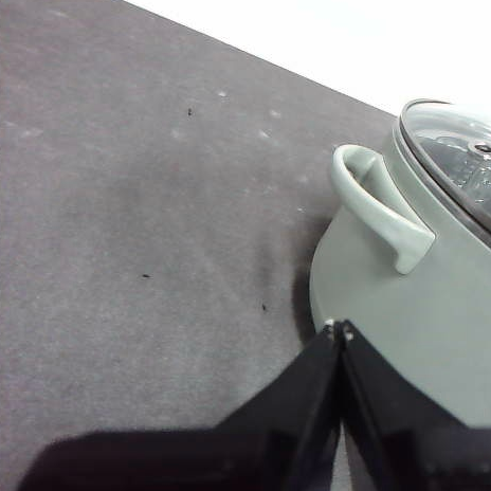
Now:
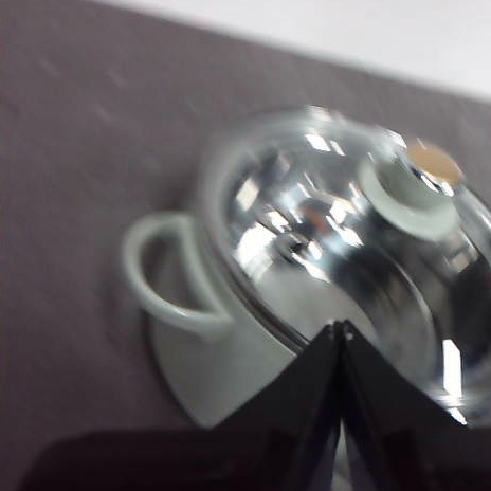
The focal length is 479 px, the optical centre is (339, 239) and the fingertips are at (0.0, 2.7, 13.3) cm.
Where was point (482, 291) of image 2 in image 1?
out of view
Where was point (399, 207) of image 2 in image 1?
out of view
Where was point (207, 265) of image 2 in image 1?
[404, 179]
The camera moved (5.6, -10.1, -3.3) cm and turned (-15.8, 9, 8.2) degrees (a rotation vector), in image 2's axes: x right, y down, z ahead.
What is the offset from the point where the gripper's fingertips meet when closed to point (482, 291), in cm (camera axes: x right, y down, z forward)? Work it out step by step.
In image 1: out of view, so can't triangulate
Depth ≈ 36.6 cm
Right of the camera = (x − centre x) × depth ÷ focal length = (482 − 339) × 36.6 ÷ 479 = 10.9 cm
Down from the camera = (y − centre y) × depth ÷ focal length = (291 − 239) × 36.6 ÷ 479 = 4.0 cm
Offset = (right, down, depth) − fingertips = (10.9, 4.0, 36.6) − (0.0, 2.7, 13.3) = (10.9, 1.3, 23.3) cm
Between the fingers? no
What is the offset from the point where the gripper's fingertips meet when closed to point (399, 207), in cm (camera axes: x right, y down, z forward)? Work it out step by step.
In image 1: out of view, so can't triangulate
Depth ≈ 27.7 cm
Right of the camera = (x − centre x) × depth ÷ focal length = (399 − 339) × 27.7 ÷ 479 = 3.5 cm
Down from the camera = (y − centre y) × depth ÷ focal length = (207 − 239) × 27.7 ÷ 479 = -1.9 cm
Offset = (right, down, depth) − fingertips = (3.5, -1.9, 27.7) − (0.0, 2.7, 13.3) = (3.5, -4.6, 14.4) cm
Between the fingers? no
